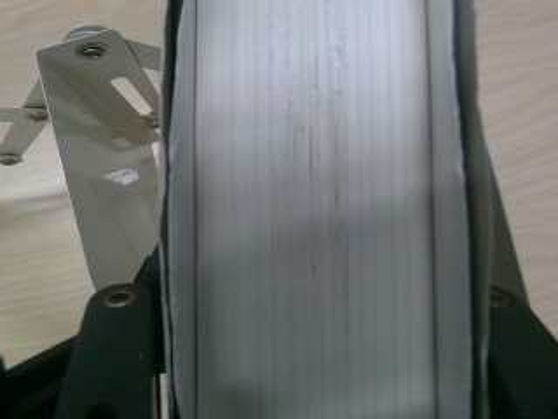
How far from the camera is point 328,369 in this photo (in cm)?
6.3

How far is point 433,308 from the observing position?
63 mm

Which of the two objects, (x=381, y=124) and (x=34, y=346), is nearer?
(x=381, y=124)

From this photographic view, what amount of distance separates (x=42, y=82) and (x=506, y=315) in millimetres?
127

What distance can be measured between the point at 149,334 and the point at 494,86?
30.4cm

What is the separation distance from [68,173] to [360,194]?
0.085 m

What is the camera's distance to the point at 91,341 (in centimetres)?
6.2

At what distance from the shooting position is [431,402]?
0.206ft

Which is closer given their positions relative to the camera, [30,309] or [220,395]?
[220,395]

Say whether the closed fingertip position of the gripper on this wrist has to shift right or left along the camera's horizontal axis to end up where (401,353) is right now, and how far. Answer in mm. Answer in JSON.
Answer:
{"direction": "right", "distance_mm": 21}

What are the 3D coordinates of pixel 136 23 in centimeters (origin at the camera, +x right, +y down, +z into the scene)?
(-10.1, -13.2, 25.9)

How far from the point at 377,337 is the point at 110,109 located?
5.62 inches

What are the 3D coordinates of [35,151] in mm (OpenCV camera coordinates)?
(-167, -40, 245)

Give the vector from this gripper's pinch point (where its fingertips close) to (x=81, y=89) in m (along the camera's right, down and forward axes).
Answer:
(-0.069, -0.050, 0.014)

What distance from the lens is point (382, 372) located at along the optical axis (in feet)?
0.206

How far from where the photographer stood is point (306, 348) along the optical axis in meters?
0.063

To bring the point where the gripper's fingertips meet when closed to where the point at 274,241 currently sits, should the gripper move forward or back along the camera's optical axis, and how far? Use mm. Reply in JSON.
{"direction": "back", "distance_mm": 51}

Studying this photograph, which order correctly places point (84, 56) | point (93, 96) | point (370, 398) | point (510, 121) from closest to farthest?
point (370, 398) < point (84, 56) < point (93, 96) < point (510, 121)

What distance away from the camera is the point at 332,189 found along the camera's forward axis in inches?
2.49

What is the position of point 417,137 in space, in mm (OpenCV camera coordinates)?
(22, -12, 64)

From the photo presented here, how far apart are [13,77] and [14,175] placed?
0.226ft

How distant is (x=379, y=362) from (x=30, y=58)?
29.7cm

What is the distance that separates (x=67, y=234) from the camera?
24.4 centimetres

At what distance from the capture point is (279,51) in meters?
0.064

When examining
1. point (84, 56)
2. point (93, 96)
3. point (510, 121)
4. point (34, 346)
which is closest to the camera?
point (84, 56)

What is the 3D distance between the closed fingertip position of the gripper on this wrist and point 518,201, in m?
0.240

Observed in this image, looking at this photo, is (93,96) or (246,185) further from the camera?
(93,96)
